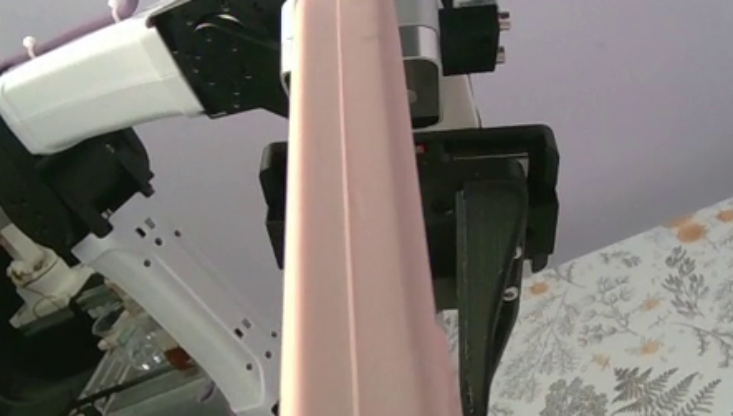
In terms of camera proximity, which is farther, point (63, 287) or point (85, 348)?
point (85, 348)

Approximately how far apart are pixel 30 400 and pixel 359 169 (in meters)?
1.922

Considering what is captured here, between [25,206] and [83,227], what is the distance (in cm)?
4.0

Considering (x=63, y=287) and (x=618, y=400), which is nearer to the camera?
(x=618, y=400)

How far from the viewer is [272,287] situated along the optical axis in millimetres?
914

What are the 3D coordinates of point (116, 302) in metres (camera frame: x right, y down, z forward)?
(-0.479, 0.181, 1.363)

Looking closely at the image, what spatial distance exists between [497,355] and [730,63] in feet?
2.073

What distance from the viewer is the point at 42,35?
30.68 inches

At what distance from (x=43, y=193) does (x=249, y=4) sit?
0.248 metres

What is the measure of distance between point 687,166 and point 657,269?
0.492 ft

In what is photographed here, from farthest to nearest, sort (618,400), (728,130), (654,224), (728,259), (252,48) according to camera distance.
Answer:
(654,224)
(728,130)
(728,259)
(618,400)
(252,48)

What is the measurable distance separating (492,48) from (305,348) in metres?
0.161

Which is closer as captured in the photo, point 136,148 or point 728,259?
point 136,148

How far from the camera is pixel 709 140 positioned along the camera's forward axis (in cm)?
76.6

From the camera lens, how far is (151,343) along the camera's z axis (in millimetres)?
1133

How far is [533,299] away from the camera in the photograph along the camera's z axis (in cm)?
76.3

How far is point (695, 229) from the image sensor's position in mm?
723

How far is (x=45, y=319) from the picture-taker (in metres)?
1.460

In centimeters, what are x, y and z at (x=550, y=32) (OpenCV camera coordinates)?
(18.8, -17.9, 72.9)

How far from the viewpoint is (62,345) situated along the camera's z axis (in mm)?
1537

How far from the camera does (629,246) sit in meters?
0.755

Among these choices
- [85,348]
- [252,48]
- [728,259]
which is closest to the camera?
[252,48]

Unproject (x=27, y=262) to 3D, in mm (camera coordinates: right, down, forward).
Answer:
(-694, 112, 1455)
